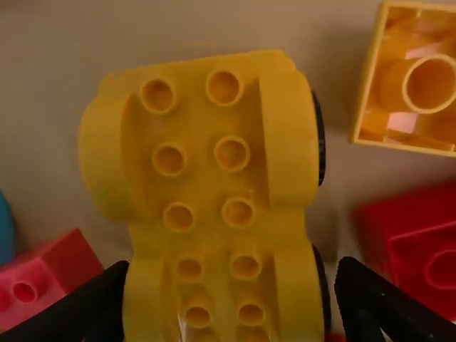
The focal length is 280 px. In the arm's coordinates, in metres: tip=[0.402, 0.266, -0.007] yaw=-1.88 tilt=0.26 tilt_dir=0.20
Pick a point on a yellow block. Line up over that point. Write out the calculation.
Yellow block: at (427, 82)
Spot straight below the gripper: (235, 274)
Offset right in the image ≈ 0.049 m
Offset up in the image ≈ 0.061 m
Image right, in the arm's axes = (cos(yaw), sin(yaw)) = (cos(-1.88), sin(-1.88)) = (-0.304, -0.953)
Image up, in the arm's axes = (-sin(yaw), cos(yaw)) = (0.953, -0.304)
Move = offset right × image right + offset up × image up = 0.049 × (-0.304, -0.953) + 0.061 × (0.953, -0.304) = (0.043, -0.065) m
New position = tip + move = (0.402, 0.266) + (0.043, -0.065) = (0.445, 0.201) m
Distance to move = √(0.043² + (-0.065)²) = 0.078 m
Lined up already (within 0.02 m)? 0.078 ≥ 0.02, so no
